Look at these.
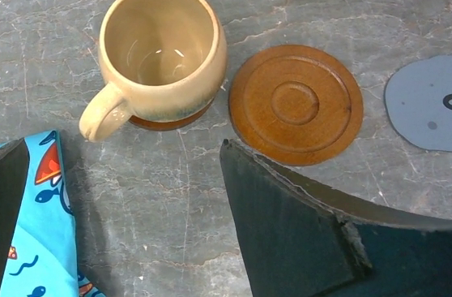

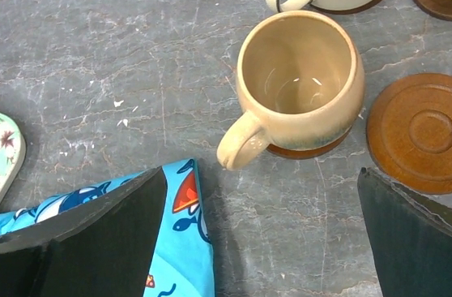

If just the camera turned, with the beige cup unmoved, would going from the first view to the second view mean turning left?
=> yes
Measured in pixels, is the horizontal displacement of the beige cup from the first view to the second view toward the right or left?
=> right
